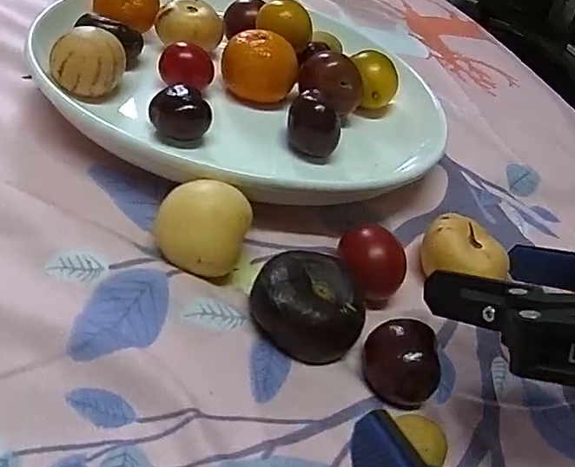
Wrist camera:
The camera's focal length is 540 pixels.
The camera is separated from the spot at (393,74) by 0.34 metres.
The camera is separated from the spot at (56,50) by 0.25 metres.
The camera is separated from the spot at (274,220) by 0.25 metres.
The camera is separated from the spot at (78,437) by 0.15 metres.
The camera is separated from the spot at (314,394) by 0.19 metres.
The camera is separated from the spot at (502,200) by 0.34 metres.
